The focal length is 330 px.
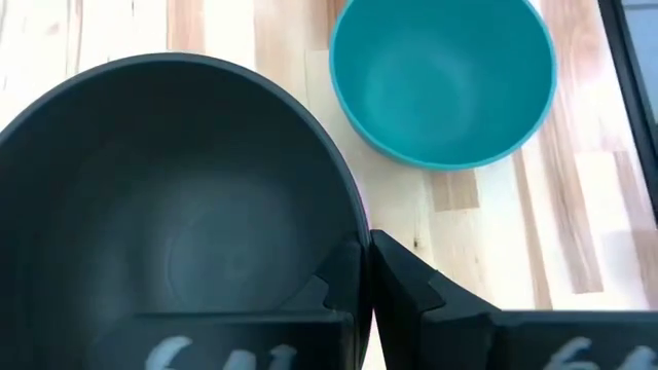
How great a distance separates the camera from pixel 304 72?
291 millimetres

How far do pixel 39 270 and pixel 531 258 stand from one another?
1.002ft

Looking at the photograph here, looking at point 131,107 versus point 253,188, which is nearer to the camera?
point 131,107

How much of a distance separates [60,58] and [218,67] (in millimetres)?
285

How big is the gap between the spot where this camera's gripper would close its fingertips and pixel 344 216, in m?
0.021

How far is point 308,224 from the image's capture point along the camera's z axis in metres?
0.144

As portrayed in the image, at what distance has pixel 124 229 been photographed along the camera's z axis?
15.0 centimetres

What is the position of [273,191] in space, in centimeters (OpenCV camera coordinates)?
(-2.6, 0.1, 15.0)

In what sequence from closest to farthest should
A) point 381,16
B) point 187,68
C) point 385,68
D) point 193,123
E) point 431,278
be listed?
point 431,278 → point 187,68 → point 193,123 → point 381,16 → point 385,68

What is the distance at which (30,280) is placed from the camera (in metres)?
0.132

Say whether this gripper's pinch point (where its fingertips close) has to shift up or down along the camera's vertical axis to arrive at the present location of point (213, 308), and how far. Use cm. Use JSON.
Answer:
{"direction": "down", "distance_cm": 3.6}

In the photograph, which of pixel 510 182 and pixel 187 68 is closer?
pixel 187 68

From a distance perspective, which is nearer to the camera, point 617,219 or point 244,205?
point 244,205

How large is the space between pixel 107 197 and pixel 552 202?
1.002ft

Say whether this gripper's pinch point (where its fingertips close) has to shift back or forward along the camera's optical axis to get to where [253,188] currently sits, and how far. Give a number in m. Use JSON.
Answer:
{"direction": "forward", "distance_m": 0.043}

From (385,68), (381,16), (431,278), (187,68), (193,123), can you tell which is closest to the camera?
(431,278)

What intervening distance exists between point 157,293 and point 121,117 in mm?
80

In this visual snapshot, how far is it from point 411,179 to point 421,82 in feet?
0.271

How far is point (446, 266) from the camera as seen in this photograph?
26.1cm

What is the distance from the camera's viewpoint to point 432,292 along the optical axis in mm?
65

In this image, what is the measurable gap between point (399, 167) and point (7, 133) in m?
0.233

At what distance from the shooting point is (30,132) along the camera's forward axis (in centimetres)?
11.8

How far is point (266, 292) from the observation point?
151 mm

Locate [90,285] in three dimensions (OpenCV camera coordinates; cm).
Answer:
(-10.6, 4.2, 14.4)

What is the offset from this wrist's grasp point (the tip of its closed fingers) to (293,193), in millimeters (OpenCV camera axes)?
(-27, -17, 37)

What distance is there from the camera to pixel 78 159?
134 mm

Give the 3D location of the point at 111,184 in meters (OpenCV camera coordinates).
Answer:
(-0.096, -0.002, 0.144)
